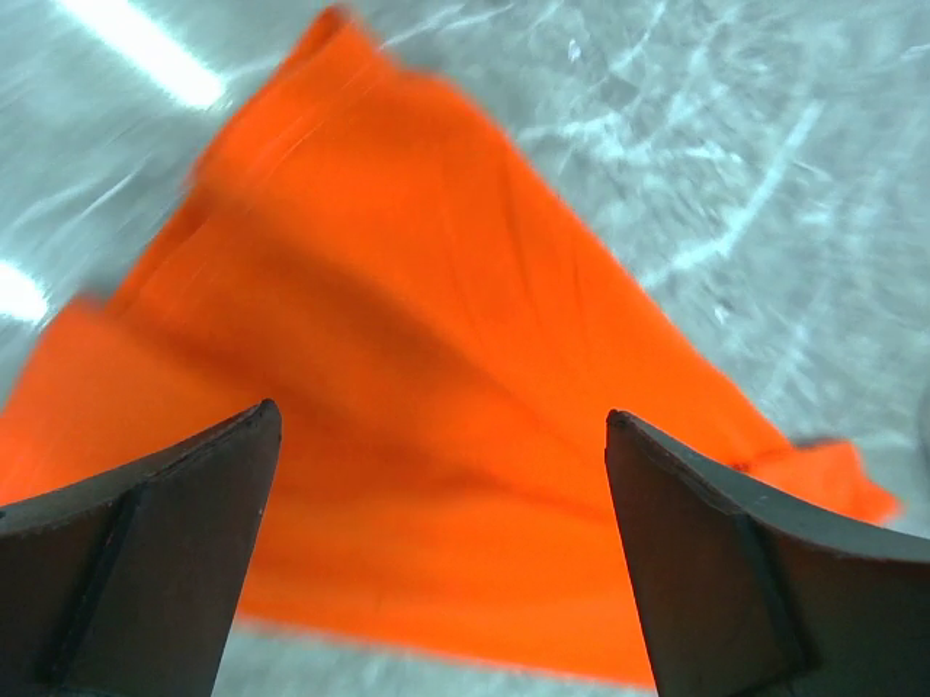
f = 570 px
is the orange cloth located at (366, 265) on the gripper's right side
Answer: no
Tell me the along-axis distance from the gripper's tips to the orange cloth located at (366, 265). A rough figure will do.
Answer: Something like 0.09 m.
